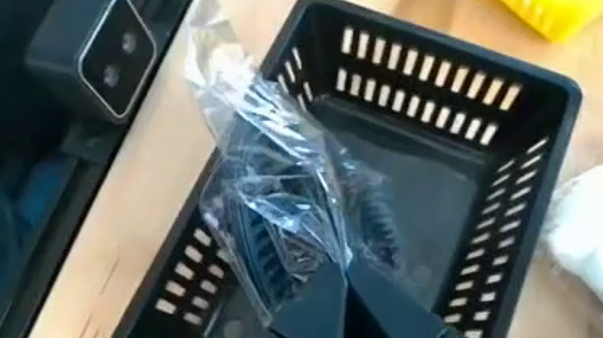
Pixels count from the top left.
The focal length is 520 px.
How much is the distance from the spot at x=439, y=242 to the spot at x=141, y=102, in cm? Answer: 15.1 cm
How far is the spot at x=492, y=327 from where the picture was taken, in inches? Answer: 6.1 in
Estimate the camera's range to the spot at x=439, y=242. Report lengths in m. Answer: 0.215 m
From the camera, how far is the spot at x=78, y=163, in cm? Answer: 23.7 cm
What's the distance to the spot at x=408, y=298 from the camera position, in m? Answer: 0.085 m
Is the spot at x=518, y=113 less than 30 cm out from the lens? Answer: Yes
